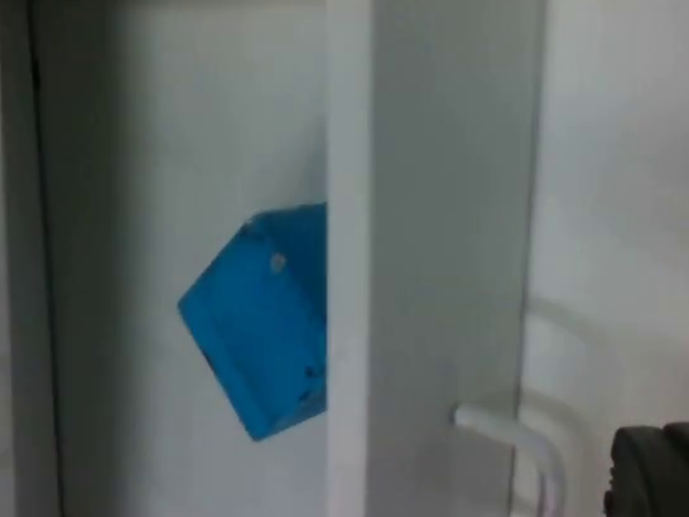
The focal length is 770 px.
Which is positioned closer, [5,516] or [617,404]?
[617,404]

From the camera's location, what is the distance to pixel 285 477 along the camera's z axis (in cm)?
31.4

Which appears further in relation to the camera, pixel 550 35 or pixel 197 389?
pixel 197 389

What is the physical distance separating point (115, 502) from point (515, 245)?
0.255 m

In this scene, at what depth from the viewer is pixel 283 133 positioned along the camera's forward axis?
28.5cm

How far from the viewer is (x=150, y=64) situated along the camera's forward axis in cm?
31.1

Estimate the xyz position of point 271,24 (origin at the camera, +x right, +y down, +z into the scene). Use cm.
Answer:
(-2.6, -8.3, 27.8)

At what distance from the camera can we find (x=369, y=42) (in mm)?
161

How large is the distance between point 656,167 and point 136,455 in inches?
10.45

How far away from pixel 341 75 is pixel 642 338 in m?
0.103

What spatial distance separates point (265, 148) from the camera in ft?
0.955

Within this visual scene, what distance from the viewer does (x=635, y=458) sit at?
0.105 meters

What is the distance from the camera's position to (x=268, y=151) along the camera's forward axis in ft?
0.953

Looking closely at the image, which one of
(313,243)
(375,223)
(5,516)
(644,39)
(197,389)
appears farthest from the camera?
(197,389)

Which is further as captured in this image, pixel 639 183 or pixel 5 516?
pixel 5 516

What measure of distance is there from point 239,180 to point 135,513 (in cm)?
17.2

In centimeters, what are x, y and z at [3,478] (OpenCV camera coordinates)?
(-11.7, 7.6, 27.0)

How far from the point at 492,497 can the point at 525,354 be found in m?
0.043

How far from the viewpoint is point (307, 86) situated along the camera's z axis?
0.893ft

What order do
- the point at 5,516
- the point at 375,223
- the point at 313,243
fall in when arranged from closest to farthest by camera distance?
1. the point at 375,223
2. the point at 313,243
3. the point at 5,516

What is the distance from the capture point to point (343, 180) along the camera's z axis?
0.169m

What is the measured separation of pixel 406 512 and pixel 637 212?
96mm

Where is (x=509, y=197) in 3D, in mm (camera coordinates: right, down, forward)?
(45, -17, 210)
